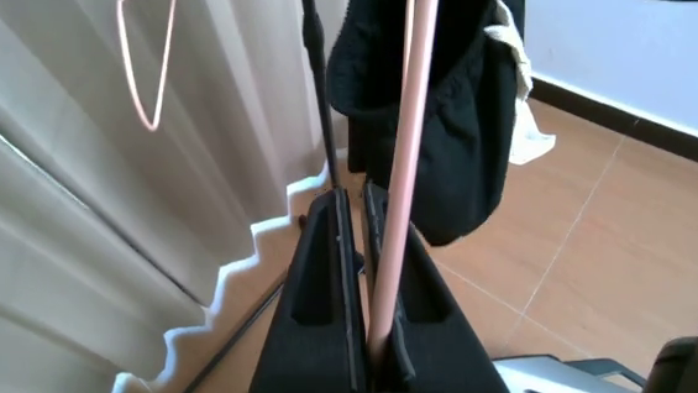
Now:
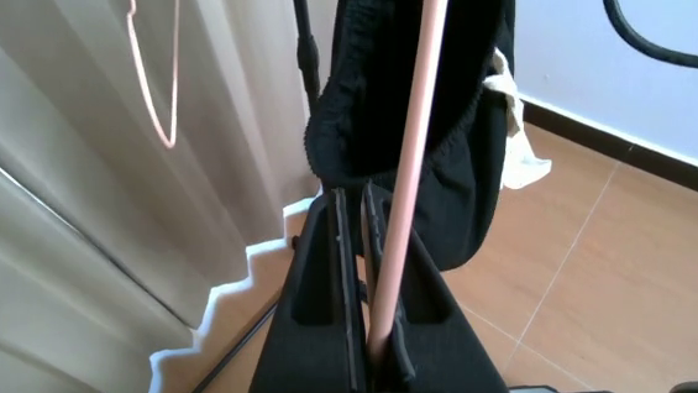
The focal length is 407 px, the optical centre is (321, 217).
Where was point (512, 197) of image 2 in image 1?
[516, 172]
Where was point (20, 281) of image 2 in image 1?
[38, 260]
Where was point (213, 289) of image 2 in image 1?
[222, 268]
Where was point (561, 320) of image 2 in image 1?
[563, 293]
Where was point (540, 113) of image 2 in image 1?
[546, 88]
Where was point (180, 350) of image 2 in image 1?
[193, 328]
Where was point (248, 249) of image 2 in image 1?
[254, 226]
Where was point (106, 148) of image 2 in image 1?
[116, 130]
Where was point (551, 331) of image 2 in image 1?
[554, 304]
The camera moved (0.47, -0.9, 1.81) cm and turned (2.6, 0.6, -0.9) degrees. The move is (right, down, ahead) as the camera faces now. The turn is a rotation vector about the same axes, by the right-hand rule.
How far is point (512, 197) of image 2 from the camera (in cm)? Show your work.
In image 1: (516, 172)
Lens distortion: small
With the camera's turn undone = (516, 172) rotated by (-2.6, -0.6, 0.9) degrees = (511, 194)
Shift in y = 194 - 197 = -3 px, too small to triangulate
Depth by eye ≈ 140.1 cm
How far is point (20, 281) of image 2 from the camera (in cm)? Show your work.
In image 1: (38, 260)
Lens distortion: small
With the camera's turn undone = (38, 260) rotated by (-2.6, -0.6, 0.9) degrees = (29, 275)
Shift in x = 29 - 20 = 9 px, too small to triangulate
Depth by eye ≈ 74.2 cm
